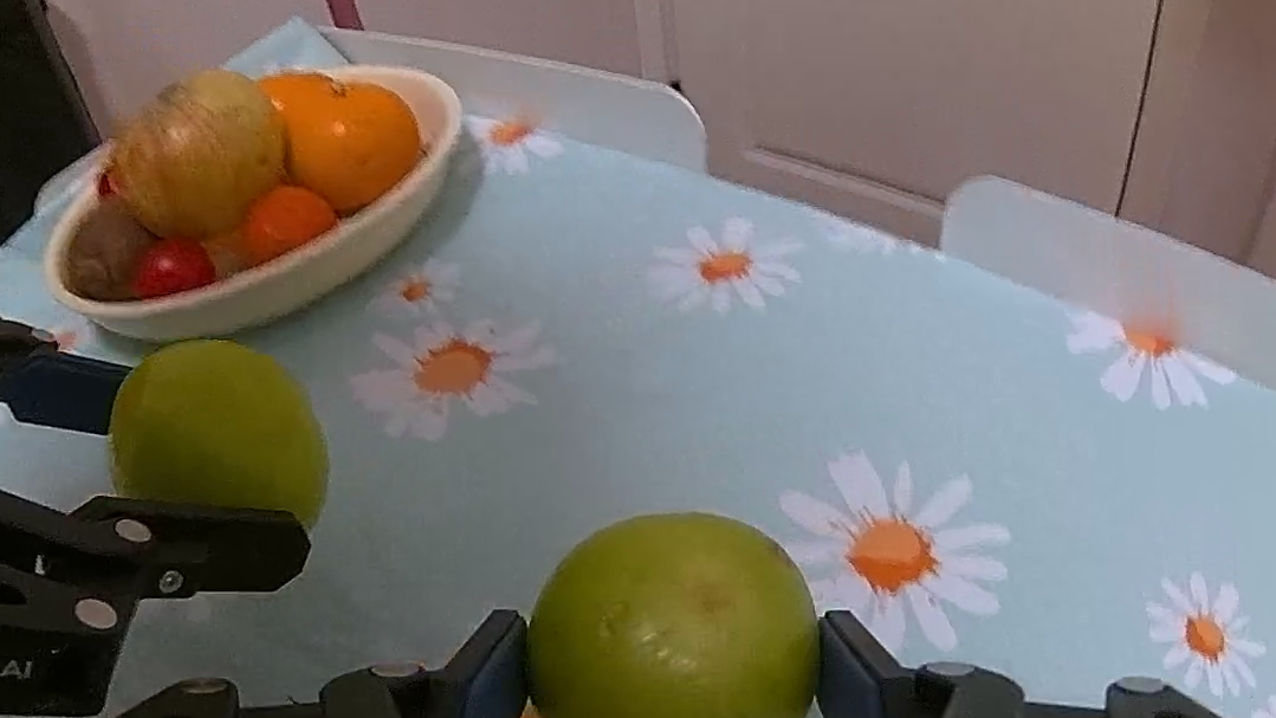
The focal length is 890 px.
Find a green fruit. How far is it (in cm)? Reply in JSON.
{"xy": [675, 629], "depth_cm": 12.1}
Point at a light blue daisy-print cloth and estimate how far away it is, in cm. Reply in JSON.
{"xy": [1023, 485], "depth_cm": 23.7}
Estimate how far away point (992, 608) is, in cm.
21.1
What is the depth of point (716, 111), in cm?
142.8
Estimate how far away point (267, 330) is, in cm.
31.5
